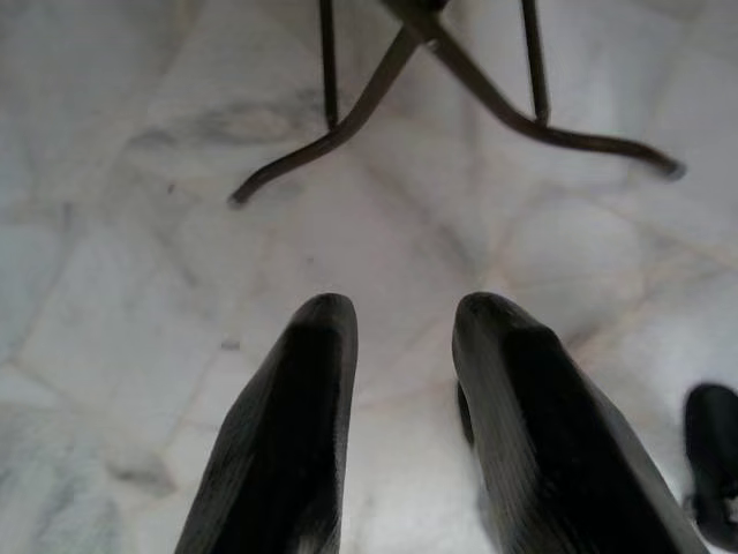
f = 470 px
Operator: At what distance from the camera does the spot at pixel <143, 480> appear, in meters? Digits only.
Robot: 0.744
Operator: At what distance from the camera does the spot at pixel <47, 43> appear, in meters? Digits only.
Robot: 0.893
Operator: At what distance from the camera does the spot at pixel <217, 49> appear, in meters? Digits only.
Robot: 0.855
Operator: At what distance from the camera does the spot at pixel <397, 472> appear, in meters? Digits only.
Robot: 0.663
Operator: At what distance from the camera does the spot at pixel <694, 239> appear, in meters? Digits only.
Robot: 0.641
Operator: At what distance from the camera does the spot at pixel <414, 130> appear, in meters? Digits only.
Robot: 0.746
